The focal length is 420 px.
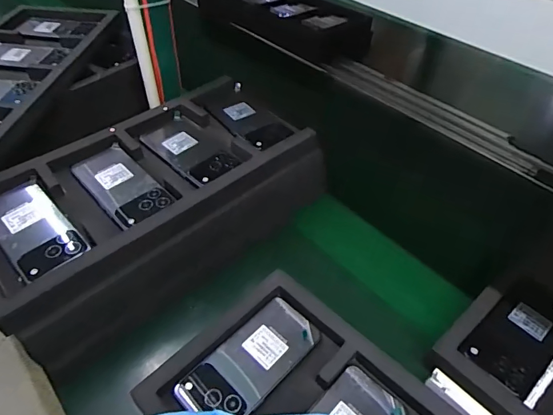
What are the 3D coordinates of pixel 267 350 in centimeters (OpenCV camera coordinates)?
(-1.1, 16.1, 46.9)

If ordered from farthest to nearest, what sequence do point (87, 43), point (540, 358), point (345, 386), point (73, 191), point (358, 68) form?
point (358, 68), point (87, 43), point (73, 191), point (540, 358), point (345, 386)

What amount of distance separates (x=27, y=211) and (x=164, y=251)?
7.97 inches

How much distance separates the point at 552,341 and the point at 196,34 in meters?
1.45

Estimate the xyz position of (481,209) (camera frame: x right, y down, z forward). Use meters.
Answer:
(0.378, 0.004, 0.794)

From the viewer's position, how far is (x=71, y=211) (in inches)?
21.34

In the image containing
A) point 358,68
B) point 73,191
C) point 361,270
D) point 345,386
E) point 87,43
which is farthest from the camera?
point 358,68

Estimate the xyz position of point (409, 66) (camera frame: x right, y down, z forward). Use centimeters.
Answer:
(48.8, -52.2, 156.8)

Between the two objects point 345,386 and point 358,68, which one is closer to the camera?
point 345,386

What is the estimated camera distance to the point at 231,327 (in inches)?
19.01

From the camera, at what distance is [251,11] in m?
1.32

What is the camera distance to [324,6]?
3.923 ft

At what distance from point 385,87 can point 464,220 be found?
0.41 metres

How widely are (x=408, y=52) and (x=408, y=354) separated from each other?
127.3cm

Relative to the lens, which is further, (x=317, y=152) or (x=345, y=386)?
(x=317, y=152)

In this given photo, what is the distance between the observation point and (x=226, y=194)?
0.56 m

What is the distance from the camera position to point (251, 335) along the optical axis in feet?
1.58

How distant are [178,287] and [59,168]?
0.27m

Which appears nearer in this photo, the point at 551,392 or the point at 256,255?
the point at 551,392

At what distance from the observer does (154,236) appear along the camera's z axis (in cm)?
50.0

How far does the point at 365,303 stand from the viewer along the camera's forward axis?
0.61 metres

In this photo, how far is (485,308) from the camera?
524 mm

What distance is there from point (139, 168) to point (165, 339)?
0.816ft
